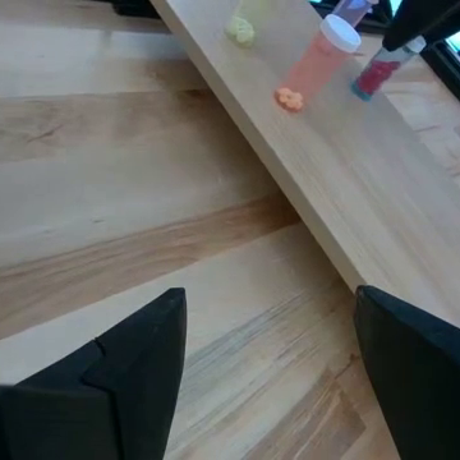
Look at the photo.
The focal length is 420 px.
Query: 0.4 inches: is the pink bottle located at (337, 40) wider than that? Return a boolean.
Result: true
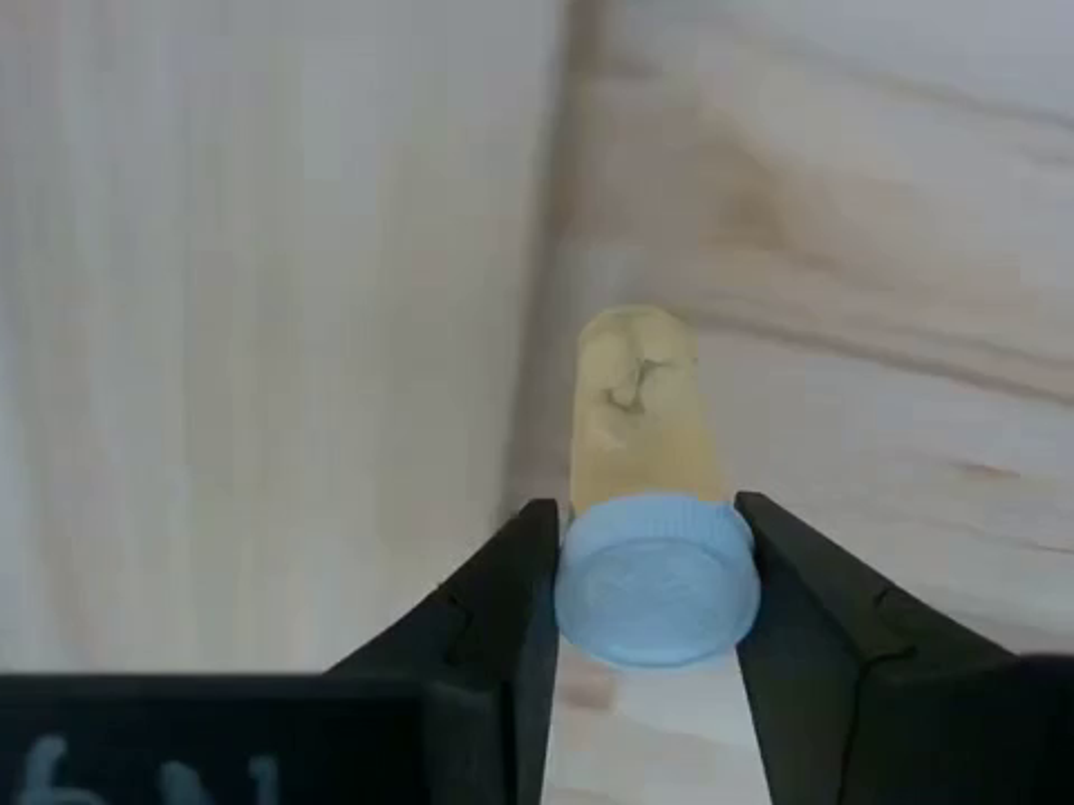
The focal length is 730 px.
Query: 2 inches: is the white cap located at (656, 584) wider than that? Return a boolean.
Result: false
